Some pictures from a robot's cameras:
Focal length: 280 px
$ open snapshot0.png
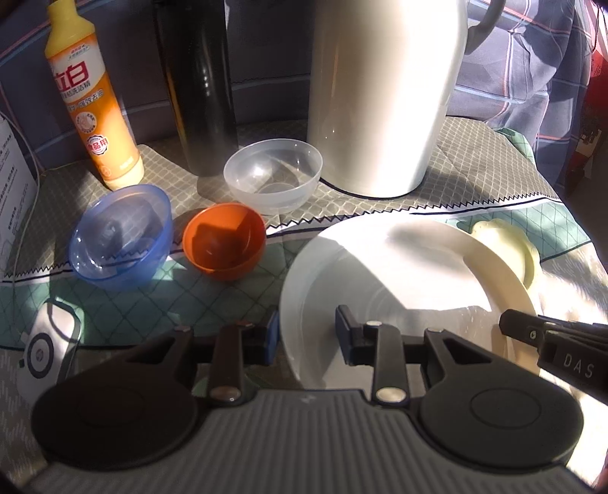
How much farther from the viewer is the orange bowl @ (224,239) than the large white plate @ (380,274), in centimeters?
3.8 cm
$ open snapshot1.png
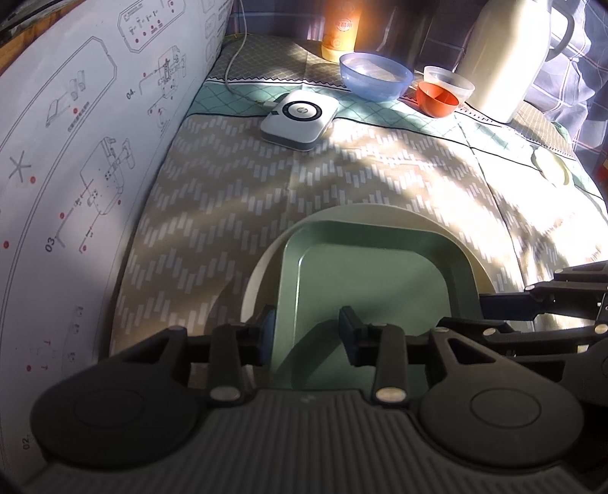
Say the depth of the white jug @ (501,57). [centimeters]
30.8 cm
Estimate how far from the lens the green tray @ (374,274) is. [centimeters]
19.6 cm
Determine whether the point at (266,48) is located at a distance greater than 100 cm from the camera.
no
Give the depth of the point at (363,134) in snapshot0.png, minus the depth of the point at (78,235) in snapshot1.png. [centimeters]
8.6 cm
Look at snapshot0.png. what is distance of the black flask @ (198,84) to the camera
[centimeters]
22.1 cm
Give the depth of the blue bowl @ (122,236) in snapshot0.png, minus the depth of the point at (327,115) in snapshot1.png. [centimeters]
-6.7 cm
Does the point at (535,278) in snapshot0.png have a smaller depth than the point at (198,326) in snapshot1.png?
no
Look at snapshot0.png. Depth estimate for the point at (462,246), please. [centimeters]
20.5 cm
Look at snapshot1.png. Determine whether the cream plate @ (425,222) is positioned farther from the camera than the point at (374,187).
no
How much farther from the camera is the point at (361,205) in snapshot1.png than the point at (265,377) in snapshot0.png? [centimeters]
3.6 cm
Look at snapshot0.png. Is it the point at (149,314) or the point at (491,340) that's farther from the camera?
the point at (149,314)
